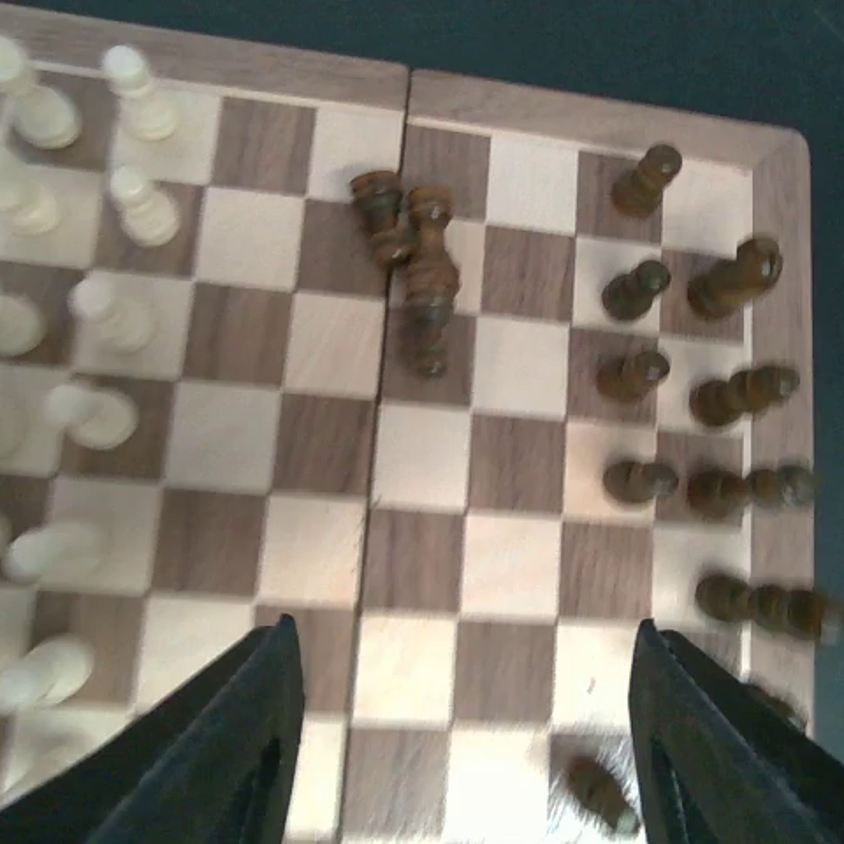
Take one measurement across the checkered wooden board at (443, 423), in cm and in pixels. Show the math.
Real size ≈ 23.7 cm
Edge pixels: (33, 422), (807, 425)
Size in the image = sqrt((807 - 33)^2 + (425 - 422)^2) = 774 px
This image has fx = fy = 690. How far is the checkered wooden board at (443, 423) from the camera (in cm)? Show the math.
Depth = focal length * real size / size in the image = 690 * 23.7 / 774 = 21.1 cm
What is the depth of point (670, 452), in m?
0.219
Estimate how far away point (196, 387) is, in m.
0.200
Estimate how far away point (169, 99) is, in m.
0.210
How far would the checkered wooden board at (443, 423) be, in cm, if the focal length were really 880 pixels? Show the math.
Depth = focal length * real size / size in the image = 880 * 23.7 / 774 = 26.9 cm
